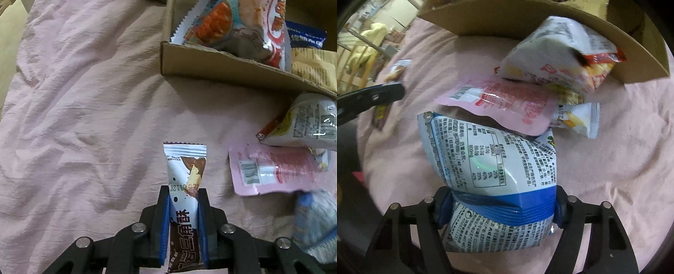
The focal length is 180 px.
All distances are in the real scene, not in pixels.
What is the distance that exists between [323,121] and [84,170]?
23.7 cm

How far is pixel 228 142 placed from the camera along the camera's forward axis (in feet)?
0.593

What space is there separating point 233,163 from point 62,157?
0.173 m

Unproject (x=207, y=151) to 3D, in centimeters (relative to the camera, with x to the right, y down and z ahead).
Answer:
(3.8, 1.4, 17.6)

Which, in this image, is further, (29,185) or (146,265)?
(29,185)

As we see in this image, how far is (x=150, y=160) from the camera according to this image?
0.554ft

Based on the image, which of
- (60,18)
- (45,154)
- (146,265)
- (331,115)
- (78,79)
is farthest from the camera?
(60,18)

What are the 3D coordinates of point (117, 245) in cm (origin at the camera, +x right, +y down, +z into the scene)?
(-2.1, 4.3, 6.3)

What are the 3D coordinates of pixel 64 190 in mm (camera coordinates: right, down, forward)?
(-104, 51, 155)

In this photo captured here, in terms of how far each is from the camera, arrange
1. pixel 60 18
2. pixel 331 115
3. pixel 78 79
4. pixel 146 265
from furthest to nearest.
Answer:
pixel 60 18 > pixel 78 79 > pixel 331 115 > pixel 146 265

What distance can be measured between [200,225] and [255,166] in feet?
0.365

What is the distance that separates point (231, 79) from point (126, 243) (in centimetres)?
17.8

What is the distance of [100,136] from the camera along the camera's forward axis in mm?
171

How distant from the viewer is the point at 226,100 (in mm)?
194

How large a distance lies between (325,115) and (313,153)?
0.053 m

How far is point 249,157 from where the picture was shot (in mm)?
177

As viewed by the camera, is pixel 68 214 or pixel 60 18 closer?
pixel 68 214

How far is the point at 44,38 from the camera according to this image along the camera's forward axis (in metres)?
0.192

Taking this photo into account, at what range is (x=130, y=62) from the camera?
197mm

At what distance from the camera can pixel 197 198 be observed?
0.318ft

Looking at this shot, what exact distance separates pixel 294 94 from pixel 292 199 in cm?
12.5

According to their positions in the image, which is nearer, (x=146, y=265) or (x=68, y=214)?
(x=146, y=265)

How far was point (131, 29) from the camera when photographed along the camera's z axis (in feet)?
0.693
